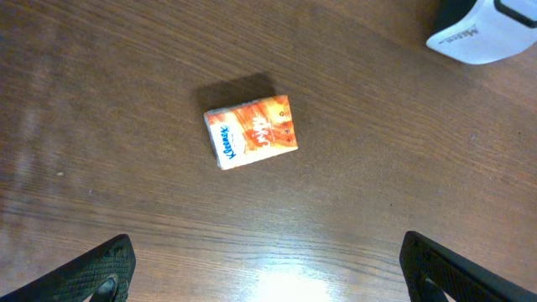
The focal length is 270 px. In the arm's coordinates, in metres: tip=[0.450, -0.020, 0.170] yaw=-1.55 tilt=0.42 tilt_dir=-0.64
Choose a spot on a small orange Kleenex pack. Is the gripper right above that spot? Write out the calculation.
Small orange Kleenex pack: pixel (250, 127)
Going straight down, the gripper lands at: (222, 167)
Offset right in the picture ≈ 0.025 m
Offset up in the picture ≈ 0.035 m
Picture right, in the arm's axes = (cos(yaw), sin(yaw)) = (cos(-1.55), sin(-1.55)) = (0.021, -1.000)
Picture up, in the arm's axes = (-sin(yaw), cos(yaw)) = (1.000, 0.021)
Move = offset right · picture right + offset up · picture up = 0.025 · (0.021, -1.000) + 0.035 · (1.000, 0.021) = (0.036, -0.024) m
New position = tip + move = (0.450, -0.020) + (0.036, -0.024) = (0.486, -0.044) m
Distance to move = √(0.036² + (-0.024)²) = 0.043 m
Lined up (within 0.02 m)? 0.043 ≥ 0.02, so no
